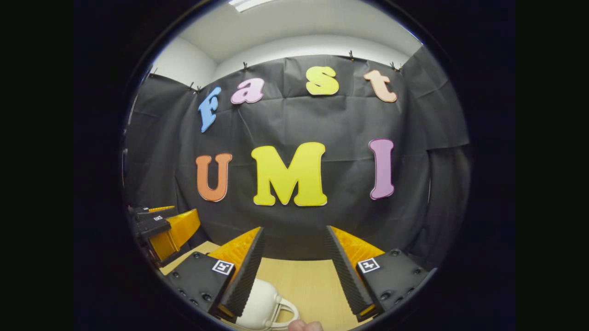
Input: Is the surface at x=407, y=192 nearer the camera than the surface at x=208, y=268 is?
Output: no
Input: Please report the distance between the lens and the surface at x=322, y=259.
Output: roughly 29.0 inches
Input: What depth does the camera see the surface at x=244, y=265 at?
Output: roughly 3.2 inches
Input: From where this photo was taken, how far away is the surface at x=353, y=96?
Output: roughly 28.0 inches
Input: The surface at x=316, y=270 — depth?
Output: roughly 25.1 inches
Input: 60 inches: is the surface at x=412, y=238 farther than that from the camera?
Output: no
Input: Q: distance between the surface at x=316, y=270 and the surface at x=208, y=268?
Output: roughly 30.0 inches
Input: Distance, the surface at x=322, y=259 to the surface at x=407, y=192?
Output: roughly 25.4 inches
